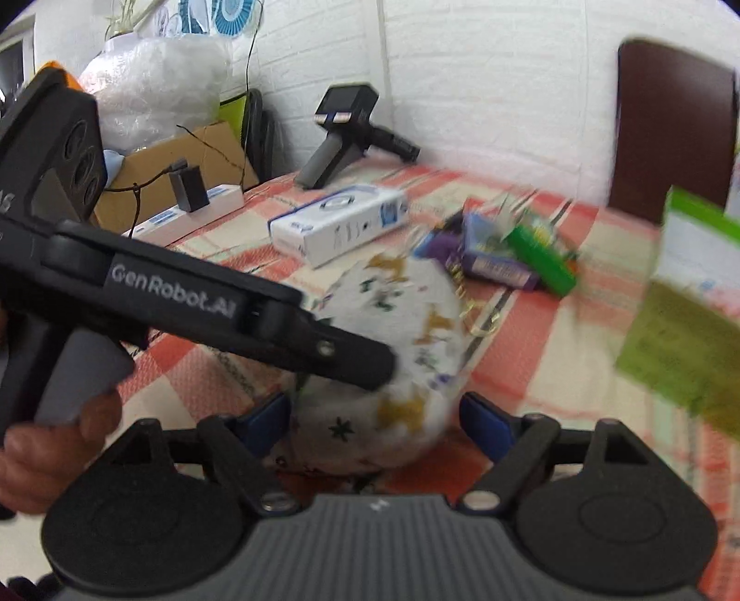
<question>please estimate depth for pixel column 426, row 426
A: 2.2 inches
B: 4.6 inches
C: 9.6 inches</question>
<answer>B</answer>
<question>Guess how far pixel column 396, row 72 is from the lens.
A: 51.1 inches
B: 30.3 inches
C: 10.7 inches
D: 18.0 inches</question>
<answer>D</answer>
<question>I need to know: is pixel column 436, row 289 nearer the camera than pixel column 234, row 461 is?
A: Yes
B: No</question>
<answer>B</answer>
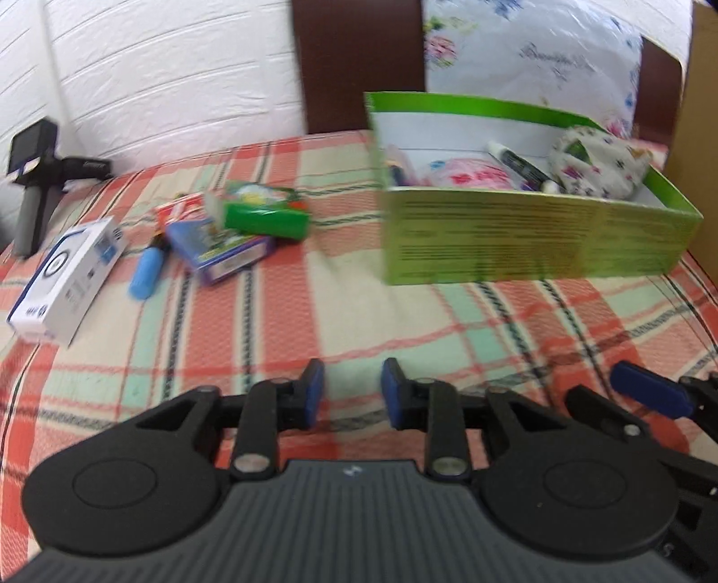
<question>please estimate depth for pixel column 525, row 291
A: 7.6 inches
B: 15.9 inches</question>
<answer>A</answer>
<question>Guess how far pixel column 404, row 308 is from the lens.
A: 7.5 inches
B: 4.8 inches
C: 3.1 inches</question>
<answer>A</answer>
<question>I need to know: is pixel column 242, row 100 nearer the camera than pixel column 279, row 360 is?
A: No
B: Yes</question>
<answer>A</answer>
